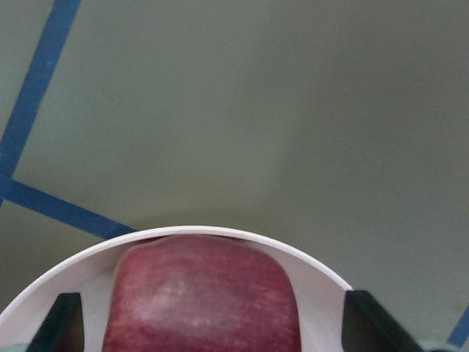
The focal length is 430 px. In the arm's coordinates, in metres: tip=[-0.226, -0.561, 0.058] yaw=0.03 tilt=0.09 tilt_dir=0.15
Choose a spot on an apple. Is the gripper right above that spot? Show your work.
Apple: pixel (202, 345)
Spot straight below the gripper: (211, 305)
Gap right in the image ~ -0.006 m
Gap up in the image ~ 0.002 m
Image right, in the arm's axes = (cos(yaw), sin(yaw)) = (cos(0.03), sin(0.03)) = (1.000, 0.030)
Image up, in the arm's axes = (-sin(yaw), cos(yaw)) = (-0.030, 1.000)
Move = gap right * image right + gap up * image up = -0.006 * (1.000, 0.030) + 0.002 * (-0.030, 1.000) = (-0.006, 0.002) m
Target = tip + move = (-0.226, -0.561) + (-0.006, 0.002) = (-0.232, -0.559) m
Distance to move = sqrt((-0.006)**2 + 0.002**2) = 0.006 m
Lined up (within 0.02 m)? 0.006 < 0.02, so yes
